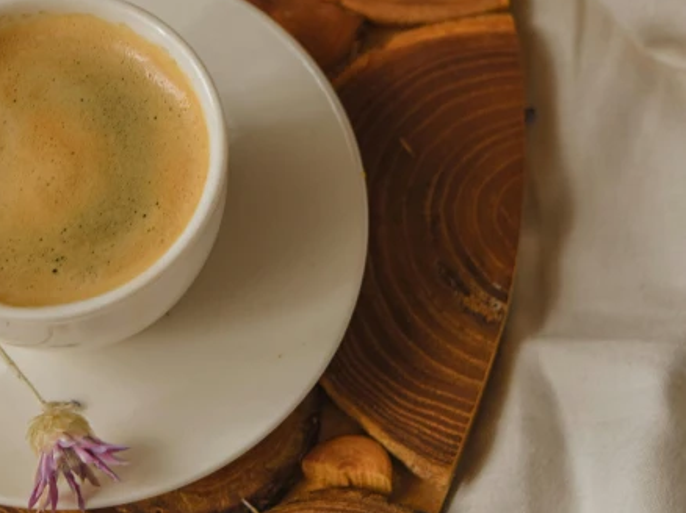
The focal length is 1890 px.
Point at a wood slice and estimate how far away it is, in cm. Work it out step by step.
Pixel: (431, 232)
Opposite edges: (412, 466), (454, 25)
Span in the image = √((454 - 412)² + (466 - 25)²) = 443 px
Actual span ≈ 11.2 cm
Depth = focal length · actual span / span in the image = 1890 · 11.2 / 443 = 47.8 cm
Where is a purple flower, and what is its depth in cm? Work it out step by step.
Pixel: (66, 454)
Opposite edges: (54, 512), (69, 404)
Span in the image = √((69 - 54)² + (512 - 404)²) = 109 px
Actual span ≈ 2.5 cm
Depth = focal length · actual span / span in the image = 1890 · 2.5 / 109 = 43.3 cm
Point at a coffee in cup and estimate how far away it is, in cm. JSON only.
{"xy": [46, 158], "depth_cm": 44.0}
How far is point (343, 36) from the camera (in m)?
0.49
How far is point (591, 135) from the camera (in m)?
0.51
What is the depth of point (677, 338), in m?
0.48
